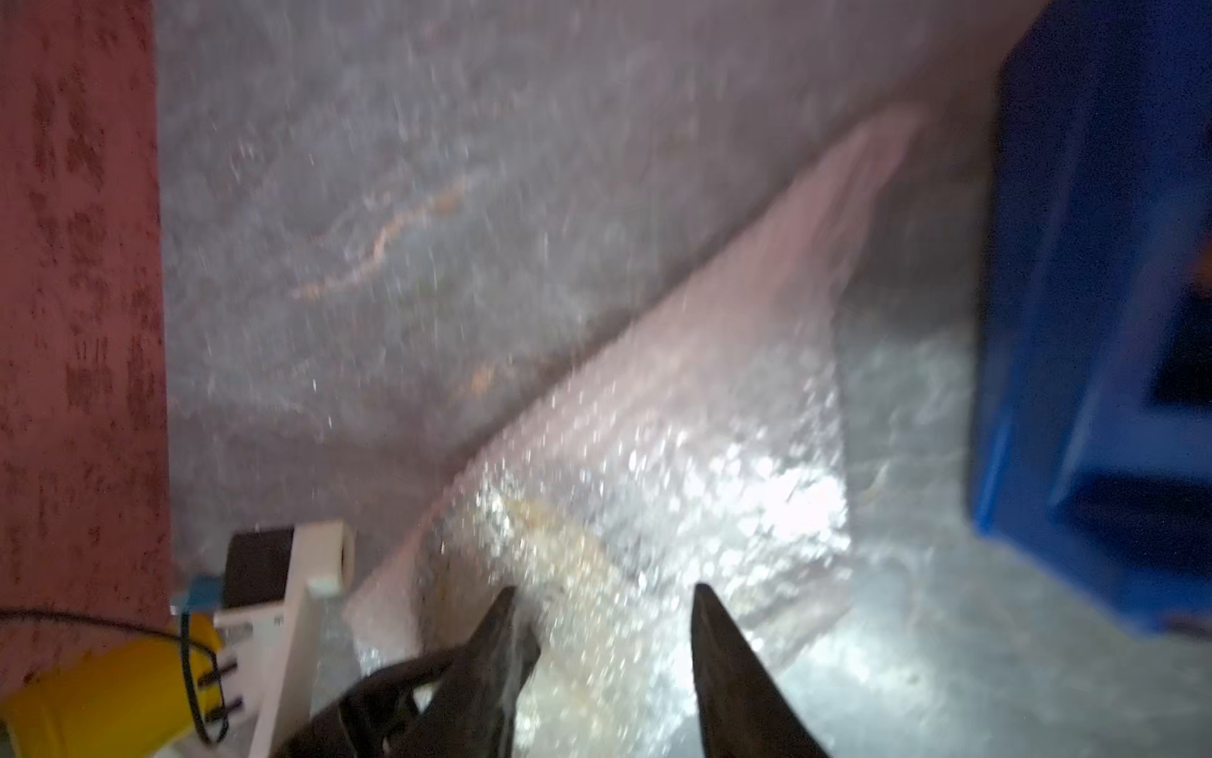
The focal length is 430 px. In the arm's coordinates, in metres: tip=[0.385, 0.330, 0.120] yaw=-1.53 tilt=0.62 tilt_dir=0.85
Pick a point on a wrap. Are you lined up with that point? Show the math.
Wrap: pixel (689, 460)
Spot straight below the gripper: (711, 484)
Gap right in the picture ≈ -0.011 m
Gap up in the picture ≈ 0.009 m
Picture right, in the arm's axes = (cos(yaw), sin(yaw)) = (cos(-1.53), sin(-1.53)) = (0.041, -0.999)
Picture up, in the arm's axes = (-sin(yaw), cos(yaw)) = (0.999, 0.041)
Move = gap right × picture right + gap up × picture up = -0.011 × (0.041, -0.999) + 0.009 × (0.999, 0.041) = (0.009, 0.011) m
Goal = tip + move = (0.385, 0.330) + (0.009, 0.011) = (0.394, 0.341) m
Distance to move = √(0.009² + 0.011²) = 0.014 m
Lined up (within 0.02 m)? 0.014 < 0.02, so yes
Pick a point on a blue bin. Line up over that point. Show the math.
Blue bin: pixel (1102, 263)
Spot straight below the gripper: (711, 484)
Gap right in the picture ≈ 0.097 m
Gap up in the picture ≈ 0.075 m
Picture right, in the arm's axes = (cos(yaw), sin(yaw)) = (cos(-1.53), sin(-1.53)) = (0.041, -0.999)
Picture up, in the arm's axes = (-sin(yaw), cos(yaw)) = (0.999, 0.041)
Move = gap right × picture right + gap up × picture up = 0.097 × (0.041, -0.999) + 0.075 × (0.999, 0.041) = (0.079, -0.094) m
Goal = tip + move = (0.385, 0.330) + (0.079, -0.094) = (0.464, 0.236) m
Distance to move = √(0.079² + (-0.094)²) = 0.123 m
Lined up already (within 0.02 m)? 0.123 ≥ 0.02, so no
